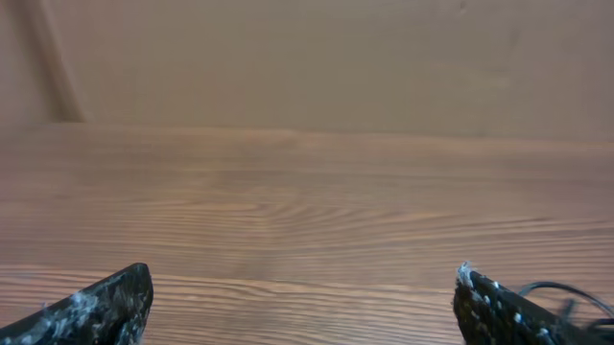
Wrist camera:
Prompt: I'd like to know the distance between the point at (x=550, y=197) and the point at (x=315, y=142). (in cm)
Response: Best guess: 36.5 cm.

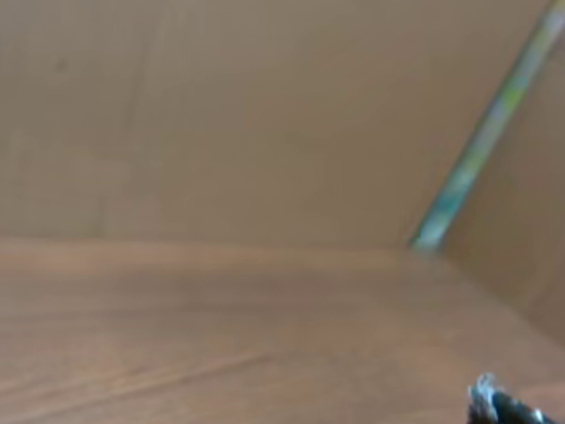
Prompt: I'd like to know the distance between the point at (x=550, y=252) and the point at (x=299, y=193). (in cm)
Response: Best guess: 47.6 cm.

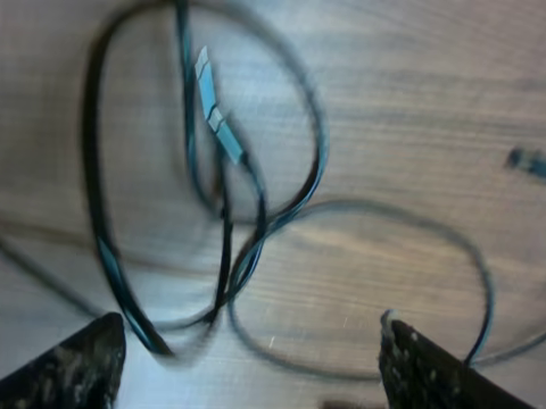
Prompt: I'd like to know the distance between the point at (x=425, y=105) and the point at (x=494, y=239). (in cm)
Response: Best guess: 11.9 cm.

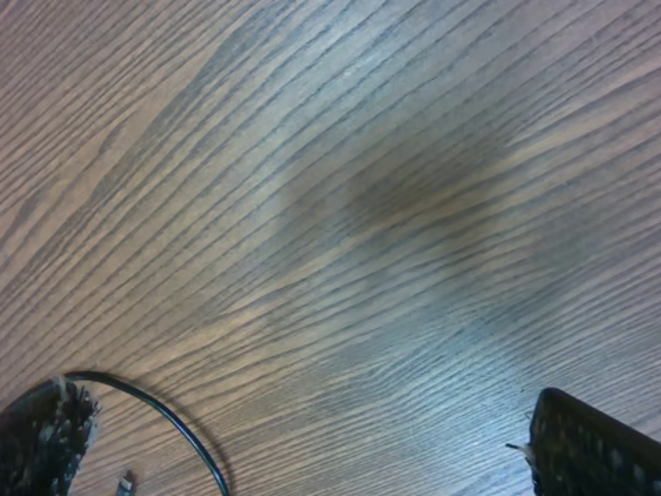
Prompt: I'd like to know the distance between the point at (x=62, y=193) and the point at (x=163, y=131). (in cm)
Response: Best guess: 7.7 cm.

